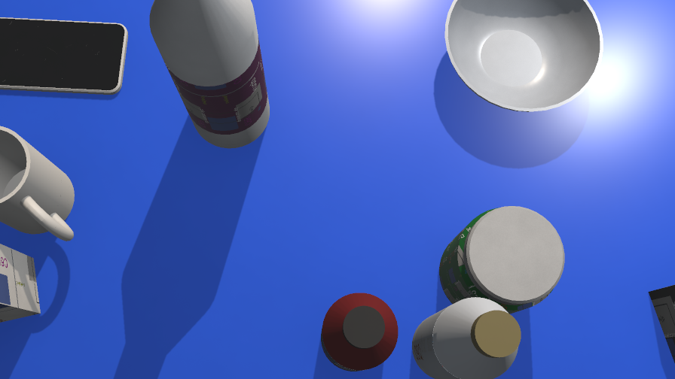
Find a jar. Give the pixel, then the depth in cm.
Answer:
(503, 259), 55.1 cm

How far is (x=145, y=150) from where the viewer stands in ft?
2.235

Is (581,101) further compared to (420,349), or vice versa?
(581,101)

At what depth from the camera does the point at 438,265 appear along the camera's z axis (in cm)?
66.1

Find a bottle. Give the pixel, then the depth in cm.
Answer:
(467, 341), 48.0 cm

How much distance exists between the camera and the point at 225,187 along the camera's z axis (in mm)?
674

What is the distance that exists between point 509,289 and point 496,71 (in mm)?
258

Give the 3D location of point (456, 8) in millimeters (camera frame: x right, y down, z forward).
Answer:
(116, -175, 686)

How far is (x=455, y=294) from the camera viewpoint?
0.614 metres

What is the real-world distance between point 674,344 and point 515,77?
0.951 ft

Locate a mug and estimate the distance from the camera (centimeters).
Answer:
[32, 189], 57.7 centimeters

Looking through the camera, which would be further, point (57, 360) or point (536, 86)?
point (536, 86)

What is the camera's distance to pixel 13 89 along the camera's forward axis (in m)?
0.690

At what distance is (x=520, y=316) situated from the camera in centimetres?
65.2

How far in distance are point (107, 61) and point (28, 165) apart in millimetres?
171

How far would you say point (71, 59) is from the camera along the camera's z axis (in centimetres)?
69.4

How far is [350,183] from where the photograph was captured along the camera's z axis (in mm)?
679

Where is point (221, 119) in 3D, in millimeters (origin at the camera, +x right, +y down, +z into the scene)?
(-99, -60, 609)

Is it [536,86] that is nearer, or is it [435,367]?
[435,367]

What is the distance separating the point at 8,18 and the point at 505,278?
53.8cm
